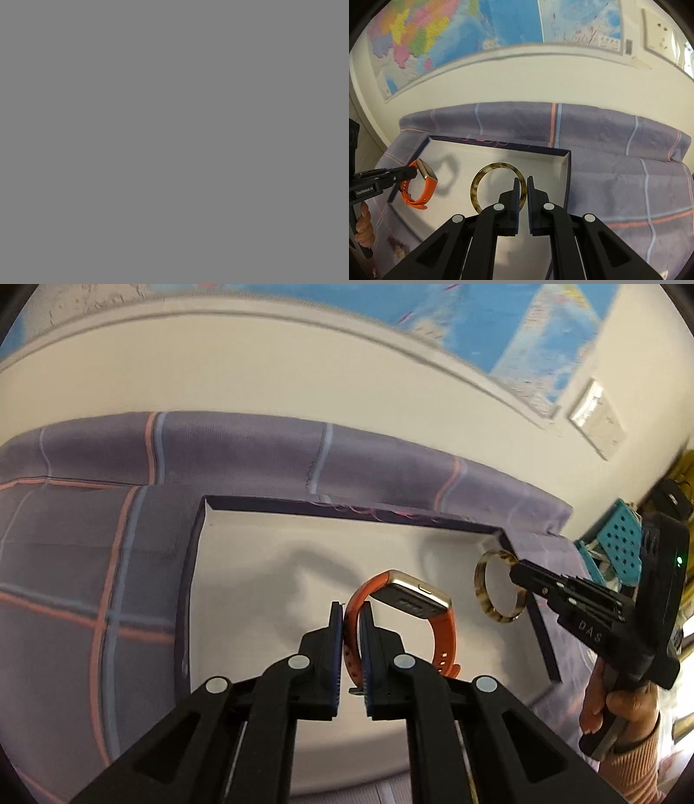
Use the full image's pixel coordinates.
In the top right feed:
distance from point <449, 112> to the purple checked cloth seen at <618, 172> is roughly 38.2 centimetres
The z-distance from the camera to point <426, 181> is 12.4 centimetres.
The z-distance from the camera to the watch seen at <427, 187> is 12.2 centimetres.
The range from the camera to point <543, 161> is 19.3 centimetres.
The purple checked cloth seen at <618, 172> has a depth from the camera of 15.8 centimetres.
Between point <587, 171> and point <449, 112>, the more distant from the lens is point <449, 112>.
The real-world distance between point <534, 42> and the watch seen at <427, 187> is approximately 25.6 centimetres.
The estimated depth of point <484, 66> from the camera is 21.1 centimetres.
